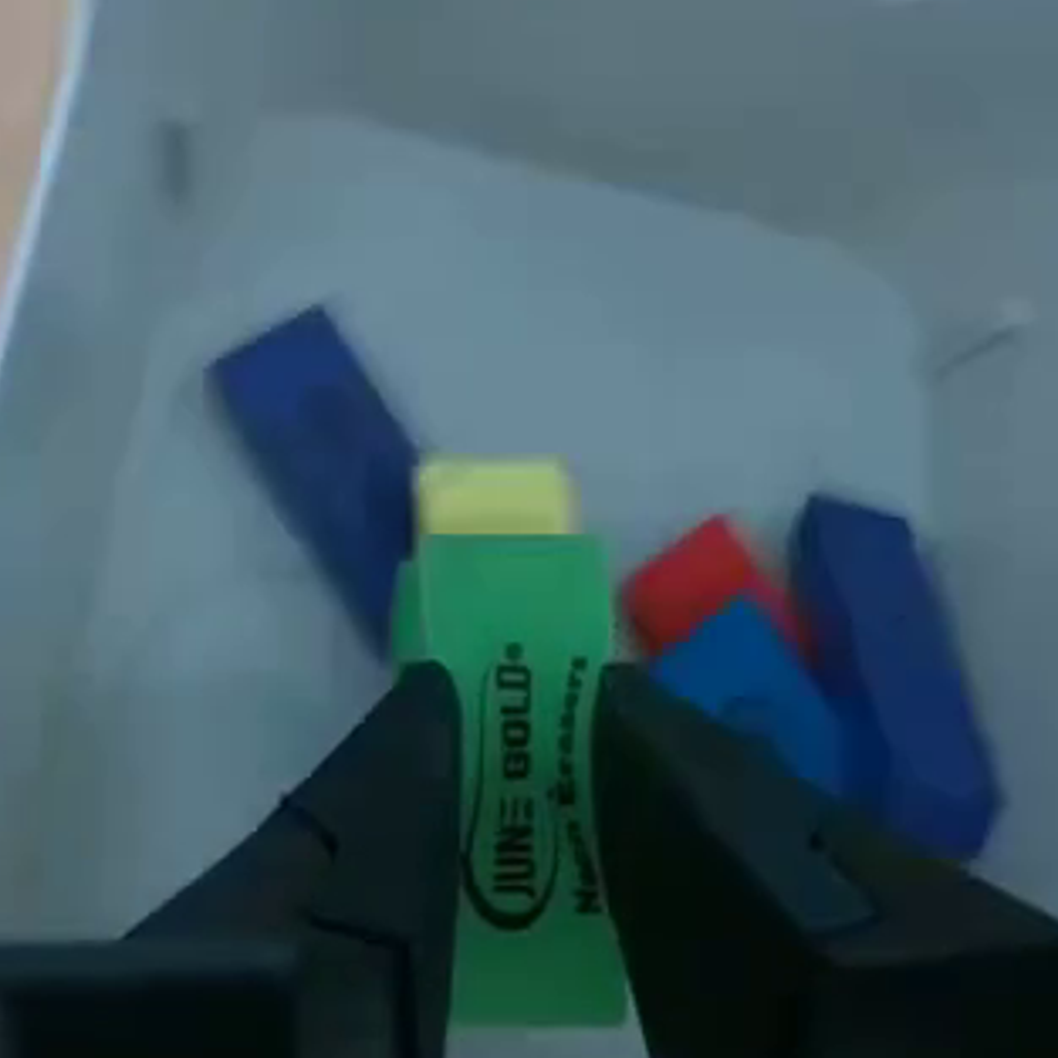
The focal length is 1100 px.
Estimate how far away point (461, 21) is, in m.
0.145
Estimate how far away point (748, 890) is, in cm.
6.6
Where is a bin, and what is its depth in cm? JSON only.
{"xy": [1008, 251], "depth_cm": 15.7}
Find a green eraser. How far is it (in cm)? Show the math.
Pixel: (505, 599)
Opposite edges: (501, 540), (514, 1023)
Size in the image = √((514 − 501)² + (1023 − 540)²) = 483 px
Real size ≈ 4.6 cm
Depth = focal length × real size / size in the image = 1100 × 4.6 / 483 = 10.5 cm
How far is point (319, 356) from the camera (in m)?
0.143
